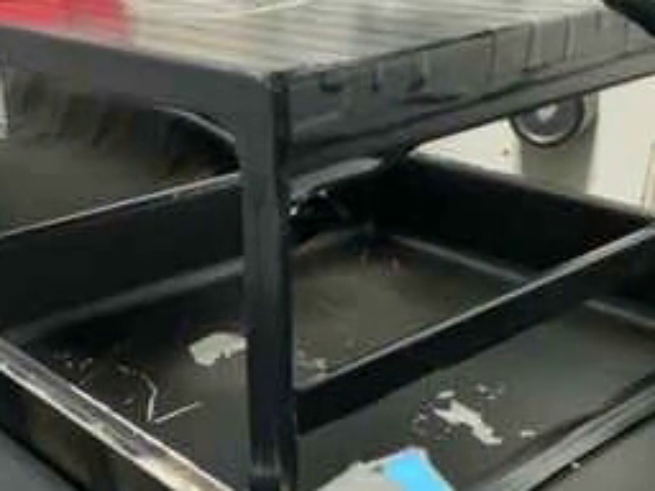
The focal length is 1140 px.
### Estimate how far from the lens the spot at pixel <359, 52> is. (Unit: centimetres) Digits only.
27.7

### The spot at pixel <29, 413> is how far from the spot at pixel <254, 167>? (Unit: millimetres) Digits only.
158

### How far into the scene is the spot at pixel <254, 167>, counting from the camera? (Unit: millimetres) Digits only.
264

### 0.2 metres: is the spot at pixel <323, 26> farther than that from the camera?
yes

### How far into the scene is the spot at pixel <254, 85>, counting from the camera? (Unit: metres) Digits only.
0.256

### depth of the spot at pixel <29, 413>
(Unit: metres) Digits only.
0.376

